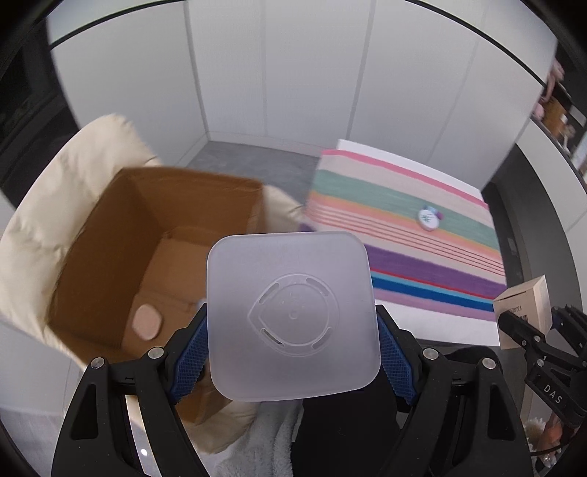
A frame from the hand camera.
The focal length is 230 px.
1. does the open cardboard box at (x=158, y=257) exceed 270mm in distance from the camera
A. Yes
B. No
A
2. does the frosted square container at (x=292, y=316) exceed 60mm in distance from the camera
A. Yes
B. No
A
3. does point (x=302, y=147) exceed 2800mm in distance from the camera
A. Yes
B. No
B
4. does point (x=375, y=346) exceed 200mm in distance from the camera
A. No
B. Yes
A
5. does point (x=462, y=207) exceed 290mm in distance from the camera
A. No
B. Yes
B
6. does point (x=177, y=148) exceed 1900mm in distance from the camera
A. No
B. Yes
A
